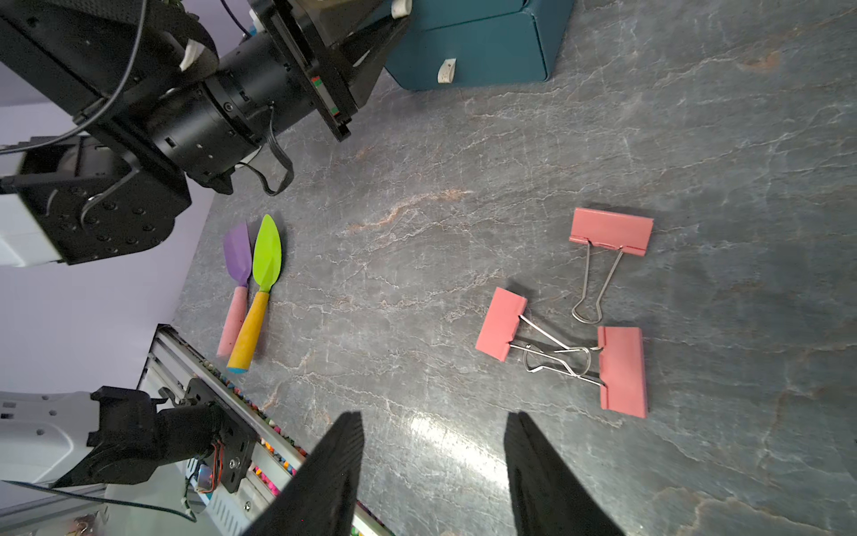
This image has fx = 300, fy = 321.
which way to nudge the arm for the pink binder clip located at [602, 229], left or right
Right.
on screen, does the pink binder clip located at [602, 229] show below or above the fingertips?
Above.
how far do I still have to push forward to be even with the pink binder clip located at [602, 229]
Around 0.148 m.
